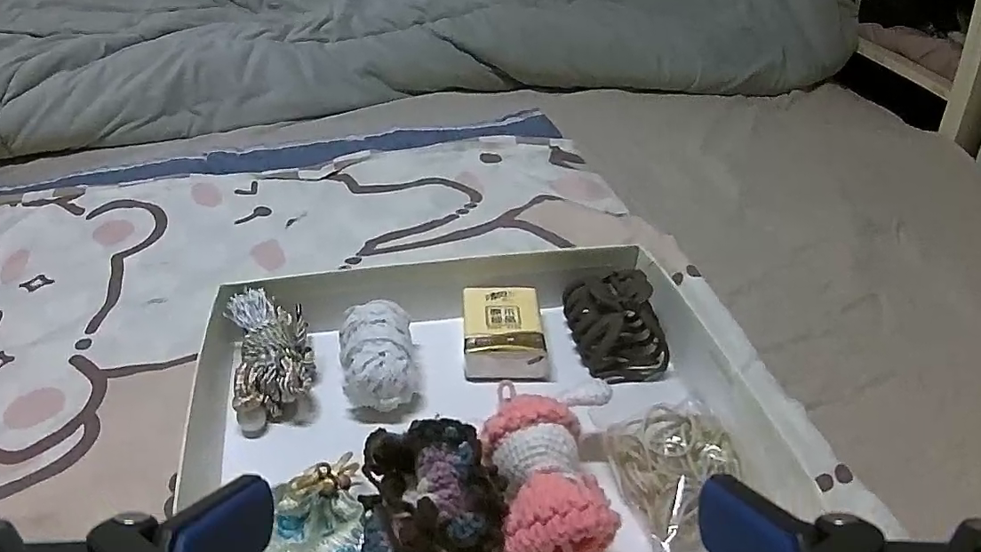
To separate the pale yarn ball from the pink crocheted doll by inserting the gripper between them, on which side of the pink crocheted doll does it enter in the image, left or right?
Left
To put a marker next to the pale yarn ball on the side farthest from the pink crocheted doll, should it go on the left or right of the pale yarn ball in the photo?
Left
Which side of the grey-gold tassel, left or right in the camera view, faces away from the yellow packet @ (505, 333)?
Left
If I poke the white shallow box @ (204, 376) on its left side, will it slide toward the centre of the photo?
Yes
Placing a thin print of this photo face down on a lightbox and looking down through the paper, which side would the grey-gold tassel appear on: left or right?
Right
